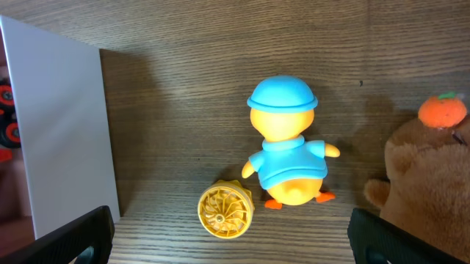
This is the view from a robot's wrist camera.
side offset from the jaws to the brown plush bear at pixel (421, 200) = Right 12cm
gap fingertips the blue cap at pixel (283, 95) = 11cm
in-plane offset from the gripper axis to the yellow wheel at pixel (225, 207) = Left 1cm, down 8cm
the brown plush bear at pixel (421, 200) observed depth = 15cm
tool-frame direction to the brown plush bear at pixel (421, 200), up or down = Down
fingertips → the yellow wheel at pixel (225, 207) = 12cm
